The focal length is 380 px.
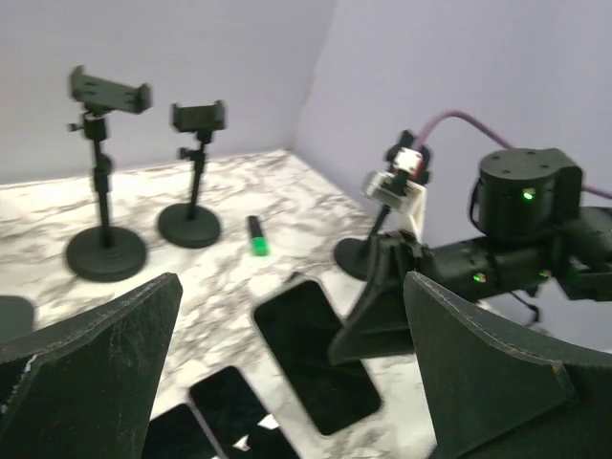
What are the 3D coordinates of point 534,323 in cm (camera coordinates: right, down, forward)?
(45.2, 18.0, 74.6)

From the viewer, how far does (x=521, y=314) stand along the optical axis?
0.76 m

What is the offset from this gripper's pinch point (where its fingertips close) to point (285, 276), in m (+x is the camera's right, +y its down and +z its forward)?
(-0.034, 0.054, 0.496)

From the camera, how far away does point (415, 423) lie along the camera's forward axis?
1.642 ft

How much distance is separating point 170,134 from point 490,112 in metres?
0.64

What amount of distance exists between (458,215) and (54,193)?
771mm

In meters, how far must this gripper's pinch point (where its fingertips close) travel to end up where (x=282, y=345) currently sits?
0.21

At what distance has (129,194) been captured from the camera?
691mm

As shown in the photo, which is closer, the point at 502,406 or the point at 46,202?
the point at 502,406

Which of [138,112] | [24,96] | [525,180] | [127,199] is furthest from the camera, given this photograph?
[127,199]

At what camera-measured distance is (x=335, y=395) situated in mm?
349

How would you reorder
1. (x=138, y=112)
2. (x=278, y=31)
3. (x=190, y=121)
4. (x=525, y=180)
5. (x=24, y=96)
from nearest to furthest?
(x=525, y=180) → (x=138, y=112) → (x=190, y=121) → (x=24, y=96) → (x=278, y=31)

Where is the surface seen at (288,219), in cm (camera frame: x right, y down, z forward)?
(-4.4, -3.1, 78.5)

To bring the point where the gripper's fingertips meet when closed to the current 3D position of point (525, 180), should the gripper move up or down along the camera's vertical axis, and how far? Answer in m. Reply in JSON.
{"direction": "up", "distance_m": 0.058}

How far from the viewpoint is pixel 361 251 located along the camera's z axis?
2.396 feet

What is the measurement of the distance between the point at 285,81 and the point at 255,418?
2.480 feet

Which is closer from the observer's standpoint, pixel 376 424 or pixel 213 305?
pixel 376 424

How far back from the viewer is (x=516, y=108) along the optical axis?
0.67 metres

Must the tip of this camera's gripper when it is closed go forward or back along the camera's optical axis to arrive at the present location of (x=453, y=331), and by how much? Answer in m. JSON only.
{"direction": "back", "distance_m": 0.050}

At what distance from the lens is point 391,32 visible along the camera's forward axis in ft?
2.60

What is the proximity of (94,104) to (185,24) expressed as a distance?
37.1cm

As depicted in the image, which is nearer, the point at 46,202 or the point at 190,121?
the point at 190,121

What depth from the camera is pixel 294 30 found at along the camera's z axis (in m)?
0.83

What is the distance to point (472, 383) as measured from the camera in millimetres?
88

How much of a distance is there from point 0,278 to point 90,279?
0.10 meters

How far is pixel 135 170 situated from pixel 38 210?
0.20 meters

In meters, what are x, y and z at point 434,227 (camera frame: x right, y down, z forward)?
(0.282, -0.016, 0.843)
